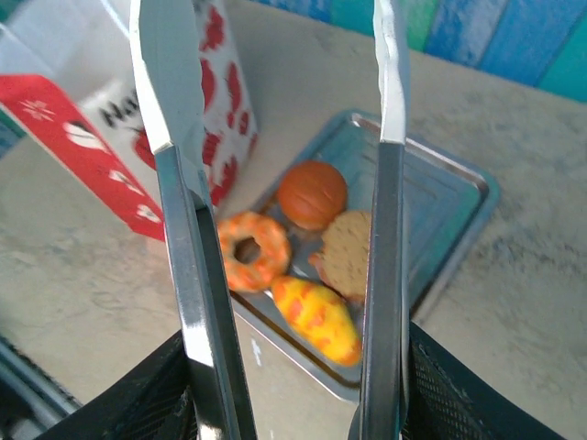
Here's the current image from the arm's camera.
camera to the grey tray at <454, 197> distance pls
(Unit: cm) A rough figure will do. Tell me briefly. 48 cm from the camera.
quick q: the spot at <39, 288> under 82 cm from the cam? Answer yes or no. yes
How much distance separates the camera from the spot at <362, 268>, in cm? A rough figure will do. Tell me briefly. Somewhere near 43 cm.
What's the distance from my viewpoint to the spot at <148, 285>, in cm? A rough figure will do. Tell me briefly. I'd say 46 cm.
The spot at <304, 414> is how far from the camera, in cm? A rough figure will do. Tell me briefly. That's 38 cm.
Tell me how far it is between the grey tray at <454, 197> and the spot at <39, 288>. (Unit: cm) A rough figure will do. Tell me briefly. Estimated: 57 cm.
Quick one: depth of the spot at <467, 321>, in cm? A rough figure will do. Tell me briefly. Its depth is about 41 cm.
